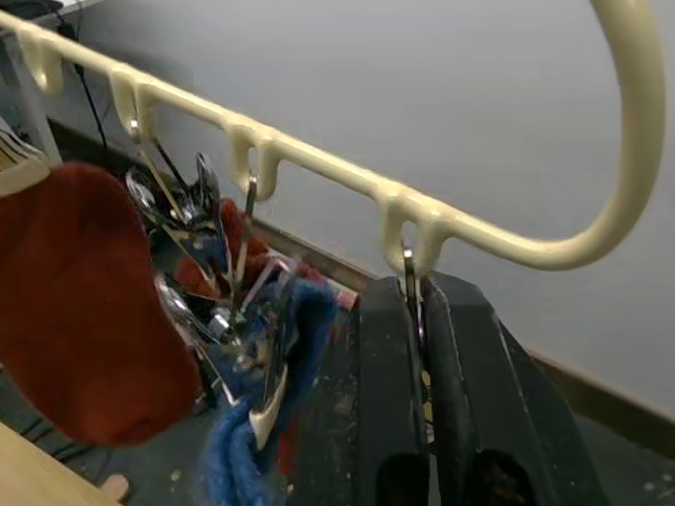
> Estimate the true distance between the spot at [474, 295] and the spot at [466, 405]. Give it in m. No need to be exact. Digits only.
0.02
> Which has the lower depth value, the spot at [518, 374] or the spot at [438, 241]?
spot at [518, 374]
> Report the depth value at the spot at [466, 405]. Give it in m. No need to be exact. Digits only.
0.07
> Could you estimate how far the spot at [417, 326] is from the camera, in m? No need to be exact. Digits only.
0.09
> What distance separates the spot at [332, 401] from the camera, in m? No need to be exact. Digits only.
0.07
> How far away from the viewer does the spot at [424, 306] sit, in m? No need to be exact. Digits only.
0.09
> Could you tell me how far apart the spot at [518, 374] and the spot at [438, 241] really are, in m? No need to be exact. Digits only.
0.04
